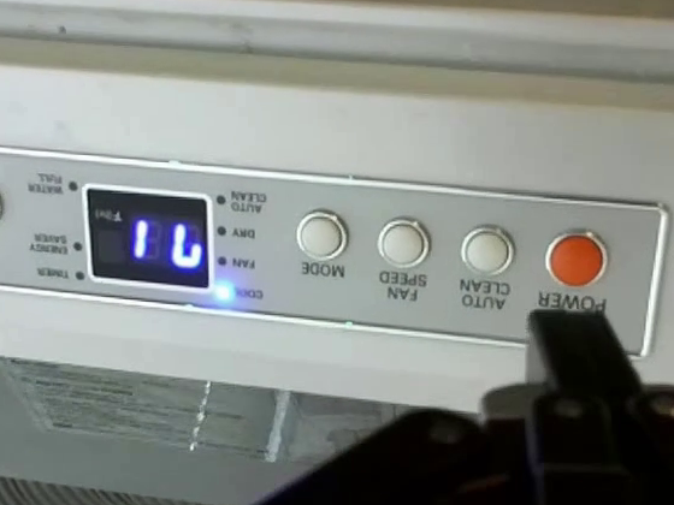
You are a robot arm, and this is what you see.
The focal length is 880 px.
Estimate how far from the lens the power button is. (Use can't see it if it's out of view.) 25.7 cm
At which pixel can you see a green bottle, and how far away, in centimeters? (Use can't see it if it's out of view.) can't see it
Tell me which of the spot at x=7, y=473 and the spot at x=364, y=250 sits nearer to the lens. The spot at x=364, y=250
